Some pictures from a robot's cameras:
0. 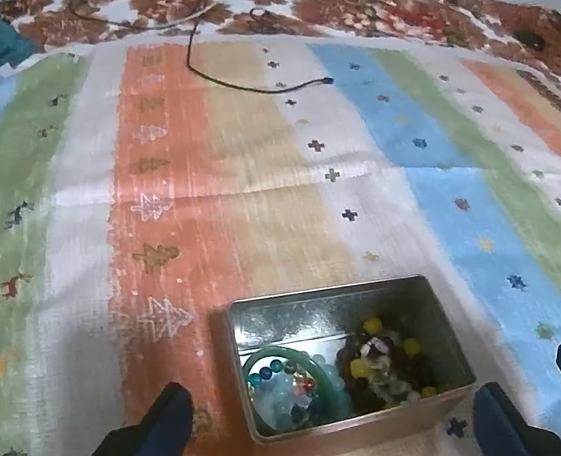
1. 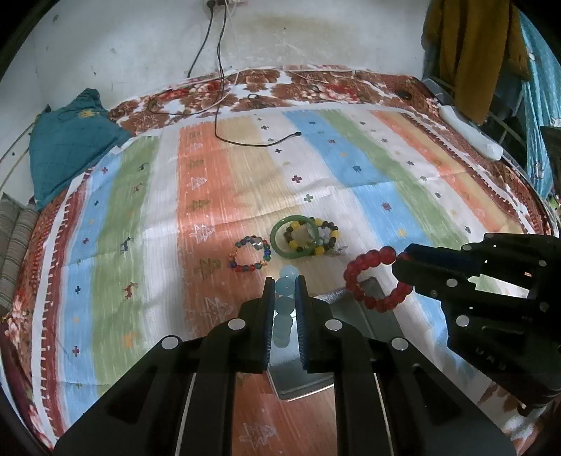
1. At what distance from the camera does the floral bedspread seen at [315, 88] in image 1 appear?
0.732 m
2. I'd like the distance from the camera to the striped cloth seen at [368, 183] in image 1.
0.410 m
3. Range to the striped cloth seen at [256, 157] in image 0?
0.465 m
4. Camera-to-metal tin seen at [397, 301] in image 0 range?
0.299 m
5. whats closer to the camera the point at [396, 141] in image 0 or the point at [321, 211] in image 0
The point at [321, 211] in image 0
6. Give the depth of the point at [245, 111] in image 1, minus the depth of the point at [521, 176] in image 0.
0.090 m
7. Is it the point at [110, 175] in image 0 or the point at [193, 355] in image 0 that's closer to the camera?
The point at [193, 355] in image 0
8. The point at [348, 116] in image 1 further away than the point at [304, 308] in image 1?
Yes
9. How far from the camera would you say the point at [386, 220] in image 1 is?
0.358 m
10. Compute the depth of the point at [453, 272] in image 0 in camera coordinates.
0.373 m
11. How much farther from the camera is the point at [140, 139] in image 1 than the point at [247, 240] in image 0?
0.119 m
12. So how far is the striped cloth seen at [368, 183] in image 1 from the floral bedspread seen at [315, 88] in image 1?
0.583 m
